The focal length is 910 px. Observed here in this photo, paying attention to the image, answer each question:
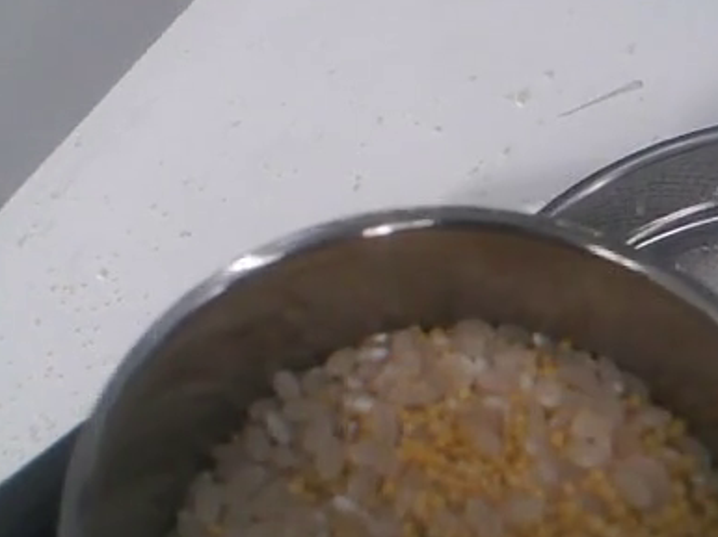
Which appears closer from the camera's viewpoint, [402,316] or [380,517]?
[380,517]

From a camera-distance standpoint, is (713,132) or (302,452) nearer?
(302,452)

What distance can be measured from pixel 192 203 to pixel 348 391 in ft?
1.134

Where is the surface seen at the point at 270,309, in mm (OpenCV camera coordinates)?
(-10, 4, 103)

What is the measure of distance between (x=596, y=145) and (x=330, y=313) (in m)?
0.274

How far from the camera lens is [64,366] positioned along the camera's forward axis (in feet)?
1.359

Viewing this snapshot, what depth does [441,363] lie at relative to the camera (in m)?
0.103

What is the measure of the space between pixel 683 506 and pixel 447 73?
352mm

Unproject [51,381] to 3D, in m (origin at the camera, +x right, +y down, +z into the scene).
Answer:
(-0.132, 0.048, 0.412)

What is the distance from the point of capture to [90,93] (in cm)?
100.7

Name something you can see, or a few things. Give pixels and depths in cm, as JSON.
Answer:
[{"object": "cup", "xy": [449, 236], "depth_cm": 10.2}]

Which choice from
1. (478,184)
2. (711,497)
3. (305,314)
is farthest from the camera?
(478,184)

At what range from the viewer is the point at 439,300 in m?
0.107

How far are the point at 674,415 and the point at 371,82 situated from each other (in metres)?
0.356

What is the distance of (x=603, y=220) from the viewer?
0.298 metres

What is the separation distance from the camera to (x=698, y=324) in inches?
3.59

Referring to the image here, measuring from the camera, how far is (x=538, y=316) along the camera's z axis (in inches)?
4.09

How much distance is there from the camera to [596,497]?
0.086m
